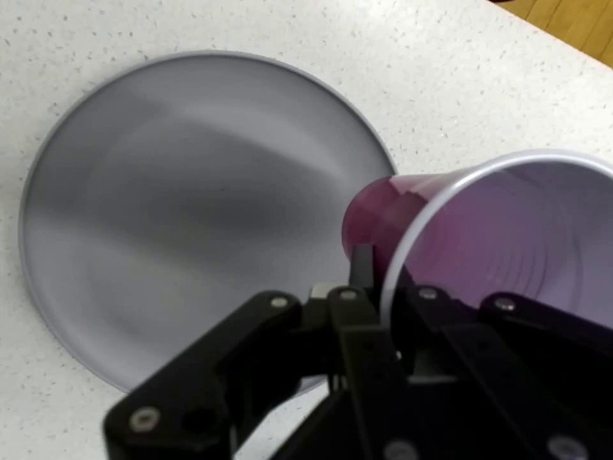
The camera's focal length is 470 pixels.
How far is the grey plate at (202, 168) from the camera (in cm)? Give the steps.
Actual span: about 25.2 cm
Edges: (27, 282), (357, 113)
Span in pixels = sqrt((357 - 27)^2 + (282 - 113)^2) = 371 px
Distance = focal length * actual span / span in pixels = 470 * 25.2 / 371 = 31.9 cm
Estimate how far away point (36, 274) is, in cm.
32.1
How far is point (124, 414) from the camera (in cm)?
8.4
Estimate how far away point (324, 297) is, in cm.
13.5
